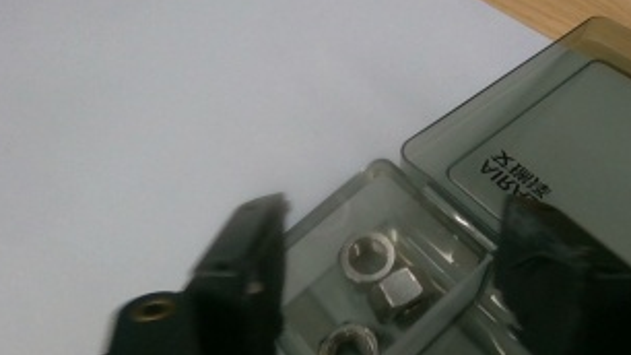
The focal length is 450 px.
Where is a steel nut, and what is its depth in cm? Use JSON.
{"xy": [394, 296], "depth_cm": 16.6}
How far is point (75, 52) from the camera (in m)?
0.27
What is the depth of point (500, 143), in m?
0.19
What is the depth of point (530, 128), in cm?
19.0
